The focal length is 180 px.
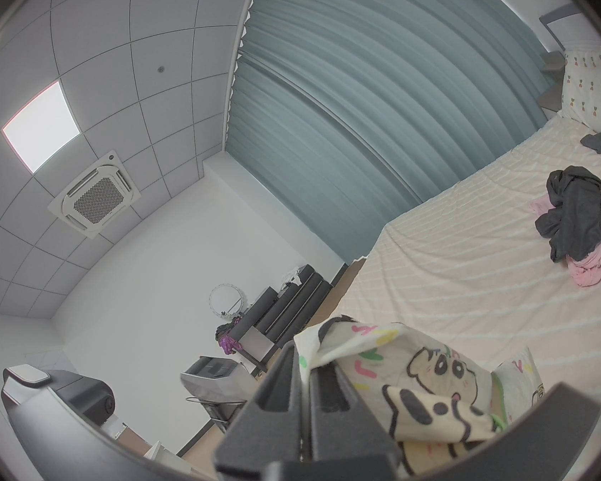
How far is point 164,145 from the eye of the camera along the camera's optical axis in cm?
183.0

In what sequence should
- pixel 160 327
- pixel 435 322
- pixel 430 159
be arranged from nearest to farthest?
pixel 435 322 < pixel 430 159 < pixel 160 327

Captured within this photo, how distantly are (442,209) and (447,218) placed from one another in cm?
14.0

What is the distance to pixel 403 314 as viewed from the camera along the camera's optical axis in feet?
2.191

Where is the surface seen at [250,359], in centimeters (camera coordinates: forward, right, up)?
(209.3, -65.8, -154.7)

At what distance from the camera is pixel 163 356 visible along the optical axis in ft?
6.468

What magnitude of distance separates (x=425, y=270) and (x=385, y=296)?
0.775ft

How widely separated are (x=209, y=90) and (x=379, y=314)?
9.127ft

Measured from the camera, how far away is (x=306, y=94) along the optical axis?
150.2cm

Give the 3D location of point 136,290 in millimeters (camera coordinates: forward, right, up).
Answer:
(2115, -2456, -728)

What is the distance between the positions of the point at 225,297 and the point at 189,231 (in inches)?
46.22

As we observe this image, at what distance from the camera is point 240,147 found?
264.6cm

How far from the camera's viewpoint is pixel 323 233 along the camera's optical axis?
2.794 meters

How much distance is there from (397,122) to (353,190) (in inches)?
33.60

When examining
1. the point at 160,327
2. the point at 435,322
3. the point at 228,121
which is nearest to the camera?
the point at 435,322

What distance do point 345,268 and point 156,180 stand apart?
3175 mm

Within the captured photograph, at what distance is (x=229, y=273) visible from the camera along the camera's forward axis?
2.643 metres

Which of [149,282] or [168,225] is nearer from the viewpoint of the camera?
[149,282]

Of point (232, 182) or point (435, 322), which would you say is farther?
point (232, 182)

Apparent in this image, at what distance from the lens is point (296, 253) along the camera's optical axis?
2.785m

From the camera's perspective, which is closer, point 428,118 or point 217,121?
point 428,118

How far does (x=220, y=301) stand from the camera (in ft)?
8.087

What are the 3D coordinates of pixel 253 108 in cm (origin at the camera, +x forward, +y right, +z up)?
(197.0, -58.6, 165.0)
